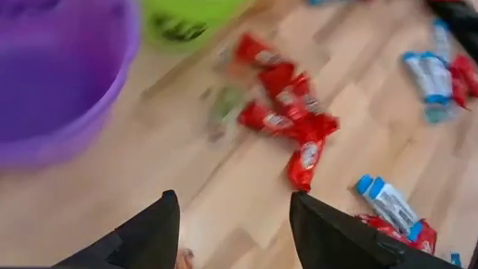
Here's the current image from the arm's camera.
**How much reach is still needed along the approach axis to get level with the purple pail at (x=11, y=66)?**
7.7 inches.

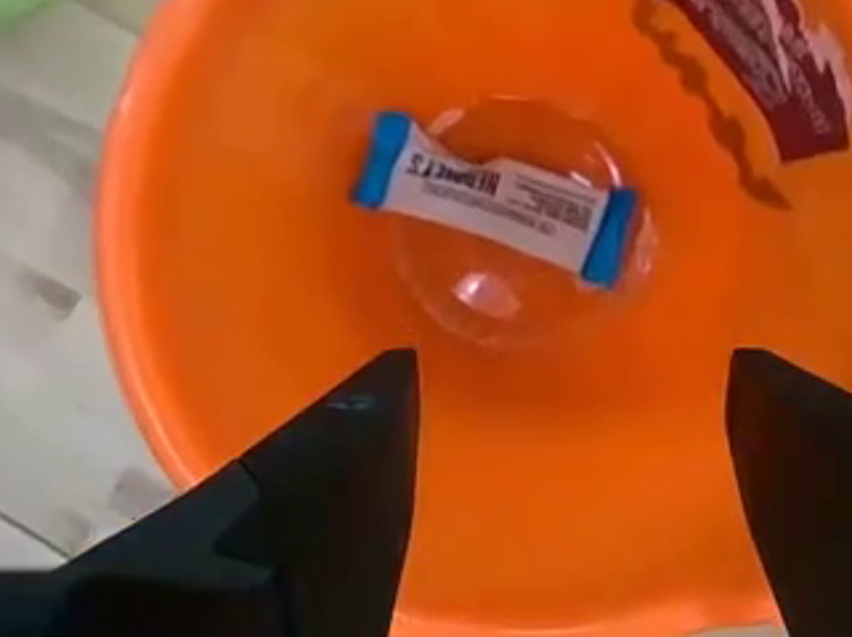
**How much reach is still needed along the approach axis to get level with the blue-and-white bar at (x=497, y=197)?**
7.0 inches.

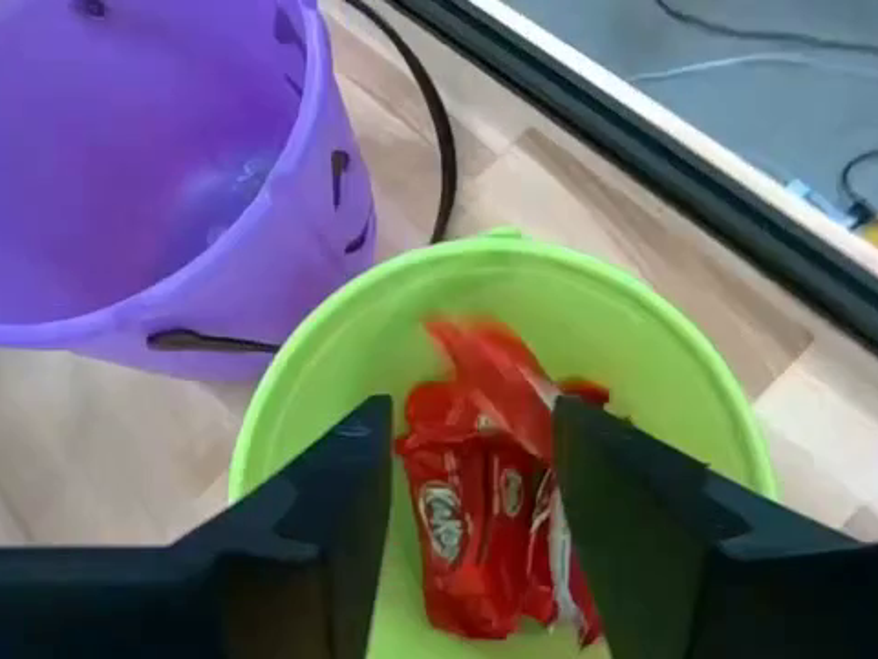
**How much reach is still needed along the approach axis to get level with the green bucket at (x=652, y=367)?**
2.9 inches.

